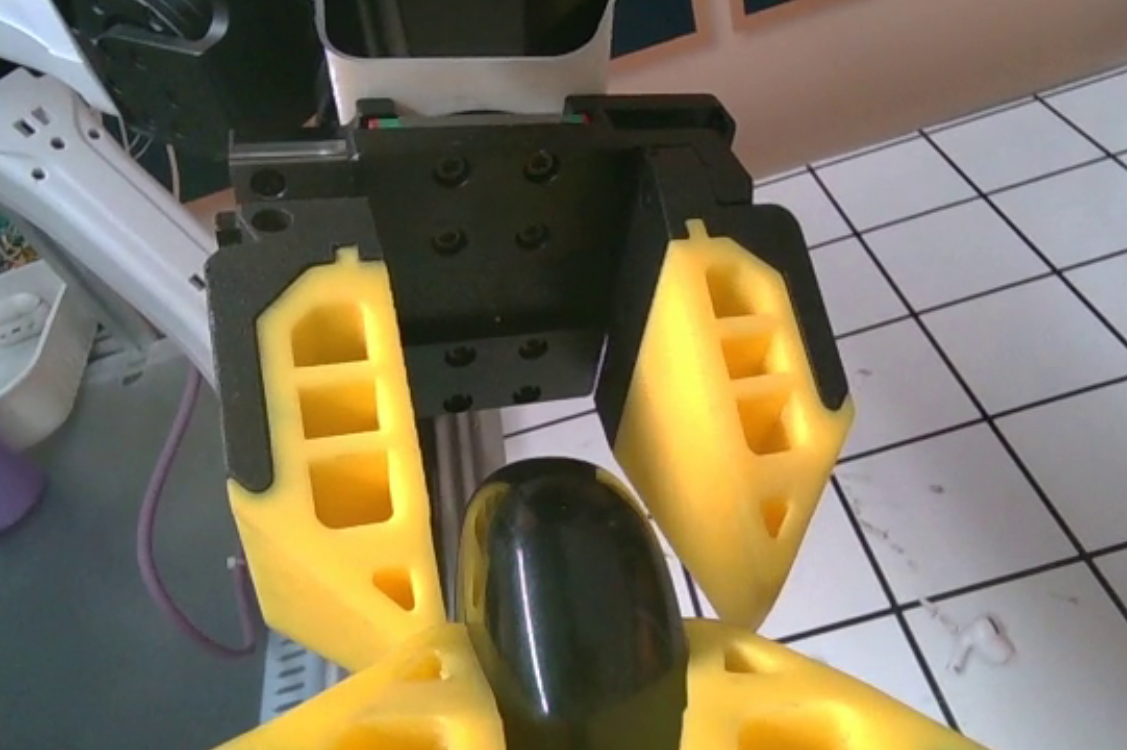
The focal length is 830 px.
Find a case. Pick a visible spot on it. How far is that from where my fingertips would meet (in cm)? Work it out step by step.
Where the fingertips would meet: pixel (590, 679), depth: about 9.3 cm
Case: pixel (563, 586), depth: about 7.7 cm
Forward = object depth - fingertip depth = 7.7 - 9.3 = -1.6 cm
Right of the fingertips: about -0.3 cm
Down from the fingertips: about -1.5 cm
Total distance = sqrt(forward^2 + right^2 + down^2) = sqrt((-1.6)^2 + (-0.3)^2 + (-1.5)^2) = 2.2 cm
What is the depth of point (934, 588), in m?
0.431
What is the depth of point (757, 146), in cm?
77.6
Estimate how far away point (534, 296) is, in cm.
16.4
